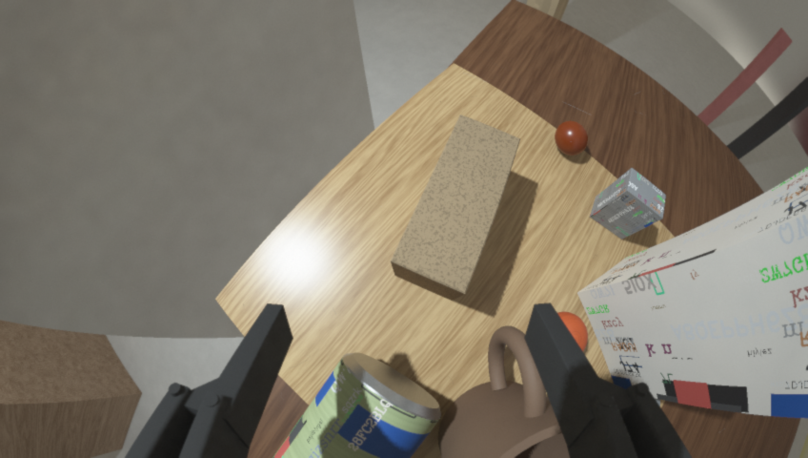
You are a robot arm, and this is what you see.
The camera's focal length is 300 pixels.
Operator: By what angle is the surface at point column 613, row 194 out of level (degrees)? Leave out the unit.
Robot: 90
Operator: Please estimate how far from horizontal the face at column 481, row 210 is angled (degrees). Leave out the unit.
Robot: 0
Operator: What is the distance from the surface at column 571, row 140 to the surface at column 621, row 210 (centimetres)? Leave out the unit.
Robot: 7.0
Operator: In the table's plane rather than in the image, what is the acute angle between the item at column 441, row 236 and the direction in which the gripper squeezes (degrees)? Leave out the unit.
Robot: 65
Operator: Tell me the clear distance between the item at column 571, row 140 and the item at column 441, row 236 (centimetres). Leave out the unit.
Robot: 6.0
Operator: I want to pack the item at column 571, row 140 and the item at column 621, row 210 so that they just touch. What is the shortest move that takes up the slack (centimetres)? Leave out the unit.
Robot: 3.8
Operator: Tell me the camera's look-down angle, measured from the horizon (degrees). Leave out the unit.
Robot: 72
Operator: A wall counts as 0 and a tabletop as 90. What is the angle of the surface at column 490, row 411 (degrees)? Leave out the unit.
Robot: 0
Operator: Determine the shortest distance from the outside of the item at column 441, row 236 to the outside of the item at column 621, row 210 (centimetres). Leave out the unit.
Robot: 8.5
